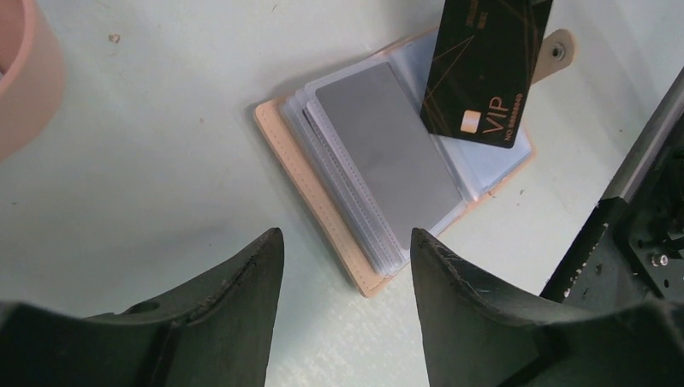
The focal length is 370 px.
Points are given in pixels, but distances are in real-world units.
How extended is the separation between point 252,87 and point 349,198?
7.0 centimetres

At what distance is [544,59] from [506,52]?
1.61 inches

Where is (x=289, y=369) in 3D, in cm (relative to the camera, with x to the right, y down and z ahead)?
(-2.3, 7.8, 16.4)

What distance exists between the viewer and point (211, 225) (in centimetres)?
15.9

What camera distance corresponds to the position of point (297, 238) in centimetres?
17.3

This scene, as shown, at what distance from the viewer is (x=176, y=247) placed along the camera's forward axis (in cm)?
15.3

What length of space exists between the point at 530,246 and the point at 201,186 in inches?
7.83

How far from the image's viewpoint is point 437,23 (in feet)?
0.743

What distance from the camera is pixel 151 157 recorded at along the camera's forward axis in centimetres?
15.3

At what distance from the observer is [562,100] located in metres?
0.266

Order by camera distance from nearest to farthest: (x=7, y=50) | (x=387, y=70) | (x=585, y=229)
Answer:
(x=7, y=50) < (x=387, y=70) < (x=585, y=229)

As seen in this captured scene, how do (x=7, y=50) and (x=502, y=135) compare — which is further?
(x=502, y=135)

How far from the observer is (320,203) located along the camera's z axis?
17.3 cm

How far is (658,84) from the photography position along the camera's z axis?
0.323 metres

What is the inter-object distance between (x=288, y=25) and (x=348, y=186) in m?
0.089

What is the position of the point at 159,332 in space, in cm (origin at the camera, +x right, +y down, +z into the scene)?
(-2.6, 2.0, 5.4)

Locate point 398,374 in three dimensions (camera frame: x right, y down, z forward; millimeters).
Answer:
(28, 91, 184)

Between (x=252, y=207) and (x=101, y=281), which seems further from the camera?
(x=252, y=207)

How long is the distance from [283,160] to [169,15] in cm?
8.1

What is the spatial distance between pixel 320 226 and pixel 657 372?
0.150m

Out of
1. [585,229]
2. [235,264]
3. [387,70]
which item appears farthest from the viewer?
[585,229]

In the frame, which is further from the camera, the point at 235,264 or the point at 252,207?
the point at 252,207

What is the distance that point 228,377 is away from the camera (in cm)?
8.2
